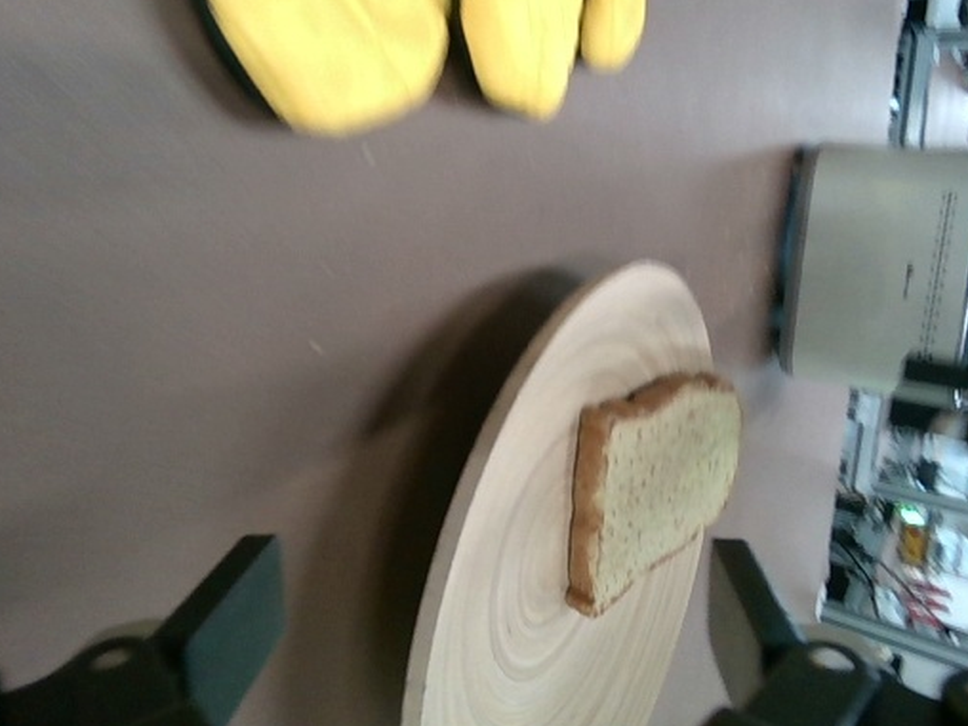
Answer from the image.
Which direction and how far sideways to align the fingertips with the bread located at (656,465) in m? No need to be exact. Positive means left.
-0.07
Determine the axial distance between the fingertips and the bread located at (656,465). (Unit: m) No need to be exact.
0.23
In this image, how far are the gripper's fingertips from the plate located at (511,671) in m? No need to be exact.
0.20
